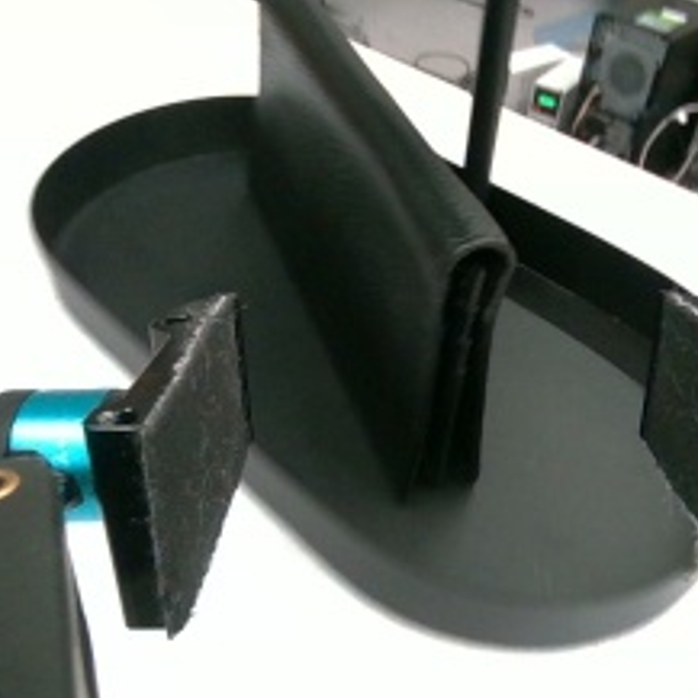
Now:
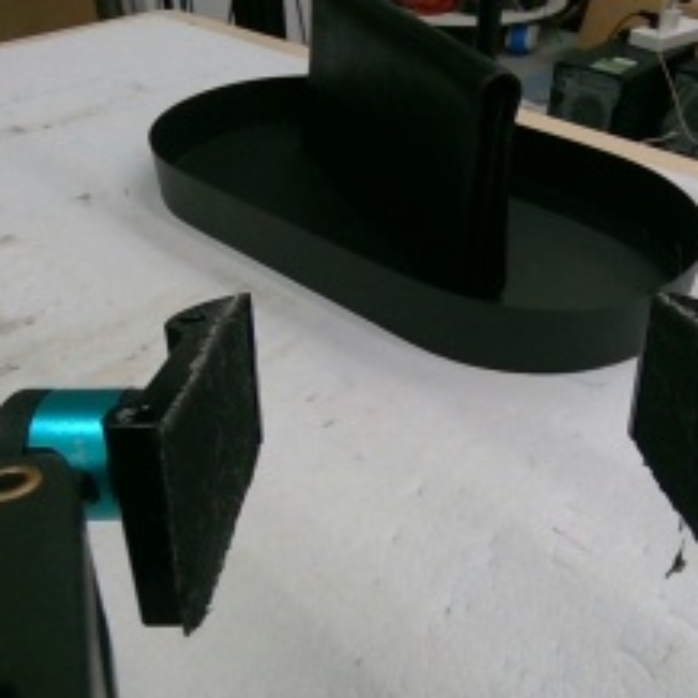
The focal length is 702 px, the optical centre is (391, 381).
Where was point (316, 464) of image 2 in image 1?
out of view
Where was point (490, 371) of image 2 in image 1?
[440, 637]
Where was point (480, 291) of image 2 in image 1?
[443, 486]
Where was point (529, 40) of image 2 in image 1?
out of view
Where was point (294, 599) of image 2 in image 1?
out of view
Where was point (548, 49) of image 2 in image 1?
out of view
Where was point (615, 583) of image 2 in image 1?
out of view
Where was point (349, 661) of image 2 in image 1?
out of view
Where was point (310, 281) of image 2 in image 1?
hidden
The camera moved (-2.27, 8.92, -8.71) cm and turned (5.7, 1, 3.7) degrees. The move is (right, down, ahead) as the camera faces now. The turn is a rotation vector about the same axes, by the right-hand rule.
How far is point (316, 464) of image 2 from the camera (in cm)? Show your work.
In image 1: out of view, so can't triangulate
Depth ~ 22.9 cm
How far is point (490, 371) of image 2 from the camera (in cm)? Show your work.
In image 1: (440, 637)
Lens distortion: small
With the camera's turn undone = (440, 637) rotated by (-5.7, -1, -3.7) degrees = (449, 715)
Parallax in y = 715 - 371 = 344 px
Pixels from centre = 715 - 381 = 334 px
Depth = (focal length * move down - pixels from centre * move ahead) / parallax = (702 * 8.92 - 334 * (-8.71)) / 344 = (6261.84 - (-2909.14)) / 344 = 9170.98 / 344 = 26.7 cm
